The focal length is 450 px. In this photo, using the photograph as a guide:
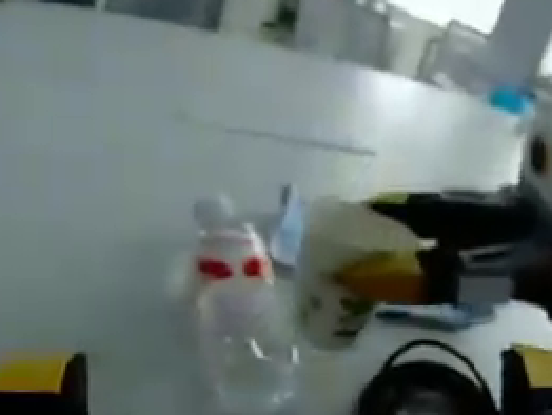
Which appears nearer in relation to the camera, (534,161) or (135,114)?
(534,161)

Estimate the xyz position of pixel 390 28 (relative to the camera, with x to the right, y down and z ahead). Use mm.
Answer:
(494, -760, 1769)

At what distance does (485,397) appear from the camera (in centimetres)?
28.3

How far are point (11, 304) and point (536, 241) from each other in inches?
12.95

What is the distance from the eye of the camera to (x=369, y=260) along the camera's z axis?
0.811ft

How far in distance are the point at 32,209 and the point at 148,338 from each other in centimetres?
15.7

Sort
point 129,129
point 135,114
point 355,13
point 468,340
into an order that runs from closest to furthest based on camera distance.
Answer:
point 468,340
point 129,129
point 135,114
point 355,13

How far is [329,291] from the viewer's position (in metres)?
0.265

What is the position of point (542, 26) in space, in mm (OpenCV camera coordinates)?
(1788, -1172, 2432)

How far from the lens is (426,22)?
3.563 m

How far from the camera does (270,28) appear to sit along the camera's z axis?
3.613 metres

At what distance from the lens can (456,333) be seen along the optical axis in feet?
1.173

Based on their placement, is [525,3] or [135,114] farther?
[525,3]

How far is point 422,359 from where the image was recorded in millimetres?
323

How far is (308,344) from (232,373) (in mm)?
76

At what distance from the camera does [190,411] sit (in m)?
0.236

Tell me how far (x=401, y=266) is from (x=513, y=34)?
124.02 inches
